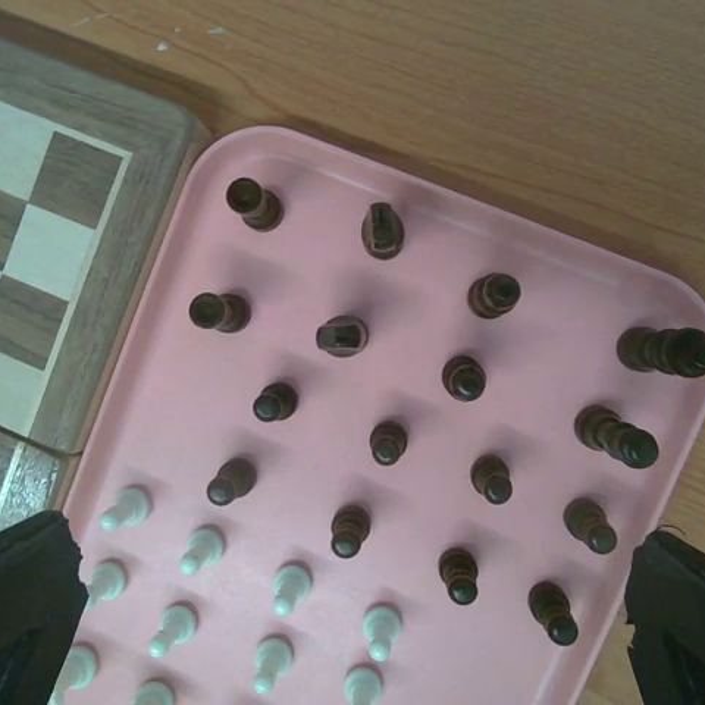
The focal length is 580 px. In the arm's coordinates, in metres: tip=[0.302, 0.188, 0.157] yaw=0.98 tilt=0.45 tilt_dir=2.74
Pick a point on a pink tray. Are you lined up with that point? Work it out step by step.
Pink tray: at (317, 178)
Spot straight below the gripper: (389, 435)
Offset right in the picture ≈ -0.030 m
Offset up in the picture ≈ 0.103 m
Picture right, in the arm's axes = (cos(yaw), sin(yaw)) = (cos(0.98), sin(0.98)) = (0.557, 0.830)
Picture up, in the arm's axes = (-sin(yaw), cos(yaw)) = (-0.830, 0.557)
Move = offset right × picture right + offset up × picture up = -0.030 × (0.557, 0.830) + 0.103 × (-0.830, 0.557) = (-0.102, 0.032) m
Goal = tip + move = (0.302, 0.188) + (-0.102, 0.032) = (0.200, 0.220) m
Distance to move = √((-0.102)² + 0.032²) = 0.107 m
Lined up (within 0.02 m)? 0.107 ≥ 0.02, so no
